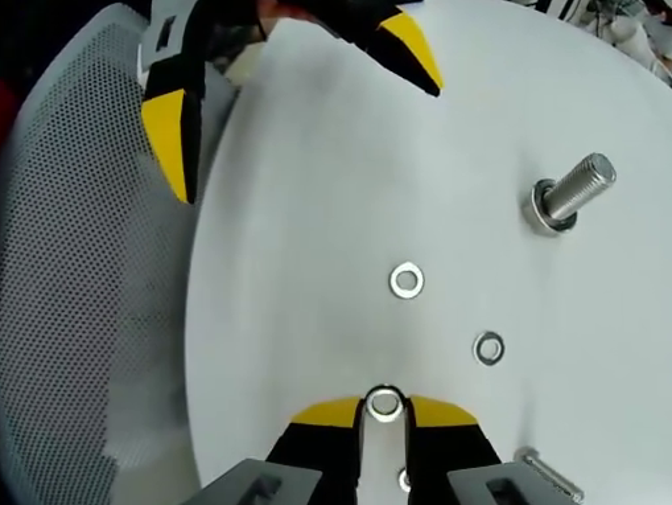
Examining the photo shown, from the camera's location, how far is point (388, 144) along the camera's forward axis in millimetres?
175

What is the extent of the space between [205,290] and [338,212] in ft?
0.326

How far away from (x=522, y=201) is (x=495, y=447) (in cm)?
15.7

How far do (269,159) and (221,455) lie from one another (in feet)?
0.670

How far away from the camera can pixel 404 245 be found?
0.155 m

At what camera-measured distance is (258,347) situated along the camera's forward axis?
0.503ft

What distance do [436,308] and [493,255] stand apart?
0.155 feet

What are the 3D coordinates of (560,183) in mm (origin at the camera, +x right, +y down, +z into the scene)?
(119, -42, 113)

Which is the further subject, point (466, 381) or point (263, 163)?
point (263, 163)

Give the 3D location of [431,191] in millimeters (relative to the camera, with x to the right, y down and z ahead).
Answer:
(57, -38, 162)

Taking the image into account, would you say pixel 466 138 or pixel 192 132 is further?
pixel 466 138

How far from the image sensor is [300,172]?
0.588ft

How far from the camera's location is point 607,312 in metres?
0.120

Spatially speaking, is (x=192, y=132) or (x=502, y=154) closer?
(x=192, y=132)

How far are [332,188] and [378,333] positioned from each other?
92 mm

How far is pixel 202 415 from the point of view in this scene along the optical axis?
0.147 meters

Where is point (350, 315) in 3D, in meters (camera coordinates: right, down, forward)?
(0.008, 0.034, 0.150)

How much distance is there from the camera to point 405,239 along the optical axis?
15.6 cm

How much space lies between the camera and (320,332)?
150 millimetres

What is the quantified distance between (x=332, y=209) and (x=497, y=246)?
0.102 m

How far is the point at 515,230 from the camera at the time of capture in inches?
5.79
